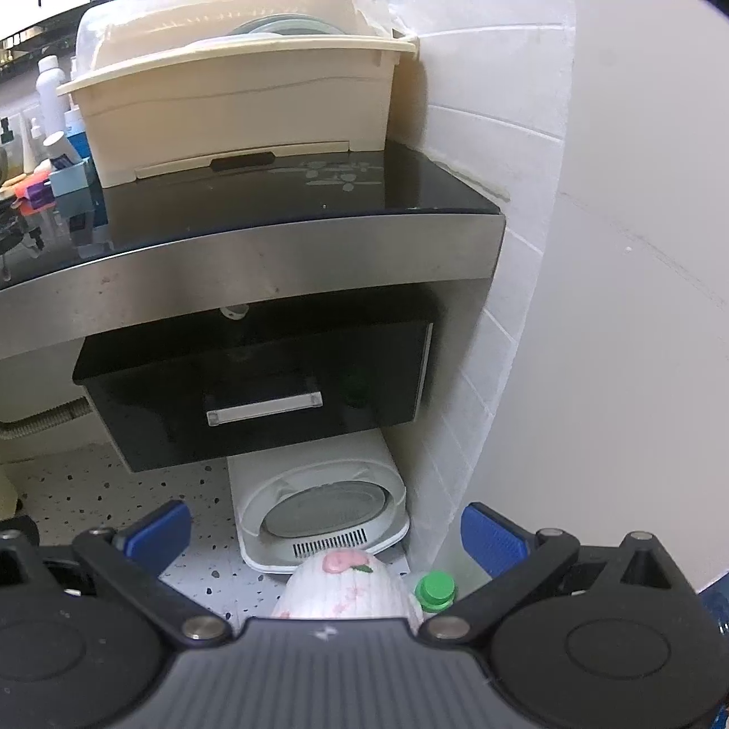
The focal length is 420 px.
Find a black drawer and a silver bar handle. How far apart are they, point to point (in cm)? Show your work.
Black drawer: pixel (203, 386), depth ≈ 48.4 cm
Silver bar handle: pixel (306, 401), depth ≈ 51.4 cm
Gap across the image ≈ 12.3 cm
Depth gap = 51.4 - 48.4 = 3.0 cm
Distance = sqrt(gap across the image^2 + depth gap^2) = sqrt(12.3^2 + 3.0^2) = 12.7 cm
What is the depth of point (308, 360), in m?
0.499
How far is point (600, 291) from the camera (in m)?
0.244
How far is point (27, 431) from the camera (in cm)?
68.1
